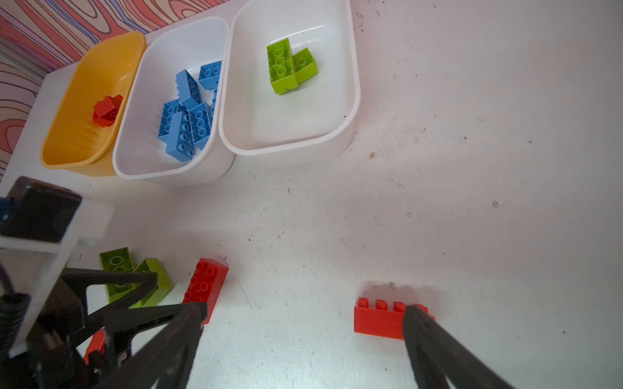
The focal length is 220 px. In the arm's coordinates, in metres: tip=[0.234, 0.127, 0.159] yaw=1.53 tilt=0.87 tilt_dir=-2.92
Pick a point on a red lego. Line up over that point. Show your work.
Red lego: pixel (211, 272)
Spot straight below the gripper: (340, 296)
Gap right in the picture ≈ -0.144 m
Gap up in the picture ≈ 0.024 m
Picture right, in the arm's axes = (cos(yaw), sin(yaw)) = (cos(1.53), sin(1.53)) = (0.041, 0.999)
Picture up, in the arm's axes = (-sin(yaw), cos(yaw)) = (-0.999, 0.041)
Move = gap right × picture right + gap up × picture up = -0.144 × (0.041, 0.999) + 0.024 × (-0.999, 0.041) = (-0.030, -0.143) m
Goal = tip + move = (0.234, 0.127) + (-0.030, -0.143) = (0.204, -0.016) m
Length of the move = √((-0.030)² + (-0.143)²) = 0.146 m
Already lined up (within 0.02 m)? 0.146 ≥ 0.02, so no
